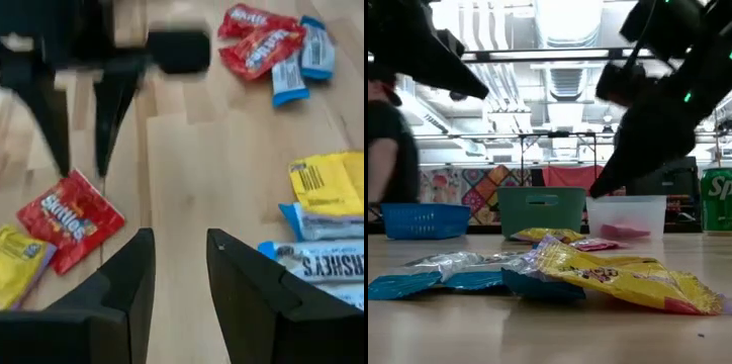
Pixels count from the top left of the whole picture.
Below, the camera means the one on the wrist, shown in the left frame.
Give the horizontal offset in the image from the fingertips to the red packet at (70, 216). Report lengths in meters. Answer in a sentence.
I need to move sideways to line up with the red packet at (70, 216), and the move is 0.083 meters left.

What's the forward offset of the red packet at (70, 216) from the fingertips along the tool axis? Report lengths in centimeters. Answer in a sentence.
The forward distance from the fingertips along the tool axis to the red packet at (70, 216) is 16.9 centimeters.

